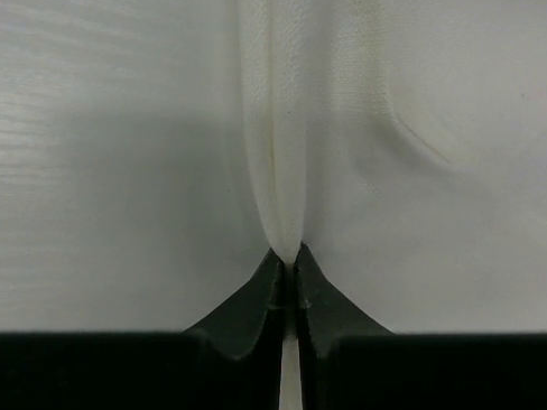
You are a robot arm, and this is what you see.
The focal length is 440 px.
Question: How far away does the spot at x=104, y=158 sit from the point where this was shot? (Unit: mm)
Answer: Around 124 mm

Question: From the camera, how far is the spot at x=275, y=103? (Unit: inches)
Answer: Around 5.3 in

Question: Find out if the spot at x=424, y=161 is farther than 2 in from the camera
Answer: Yes

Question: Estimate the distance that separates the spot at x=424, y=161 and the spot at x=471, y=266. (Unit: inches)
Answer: Around 2.3 in

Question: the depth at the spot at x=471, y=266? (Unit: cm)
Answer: Around 18.3 cm

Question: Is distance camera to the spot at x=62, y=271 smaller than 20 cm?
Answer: Yes

